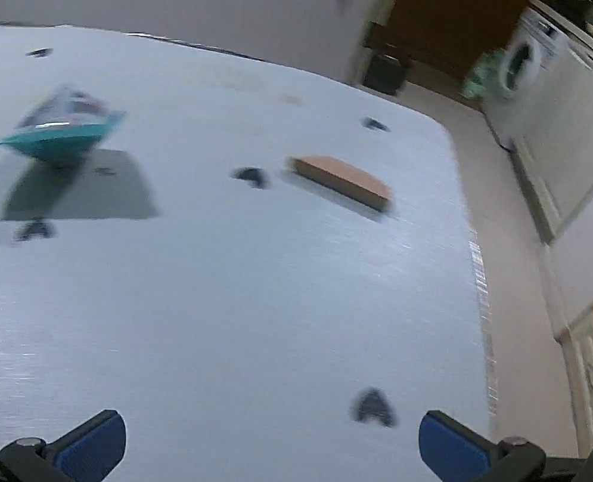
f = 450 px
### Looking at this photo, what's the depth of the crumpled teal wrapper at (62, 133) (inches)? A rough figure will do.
Roughly 11 inches from the viewpoint.

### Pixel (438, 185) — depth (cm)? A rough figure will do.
Roughly 44 centimetres from the viewpoint.

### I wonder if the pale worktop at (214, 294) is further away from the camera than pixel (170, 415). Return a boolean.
true

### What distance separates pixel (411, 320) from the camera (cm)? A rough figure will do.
Around 31 centimetres.

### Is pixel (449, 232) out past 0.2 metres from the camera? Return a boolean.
true

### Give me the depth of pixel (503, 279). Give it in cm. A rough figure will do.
Maybe 157 centimetres.

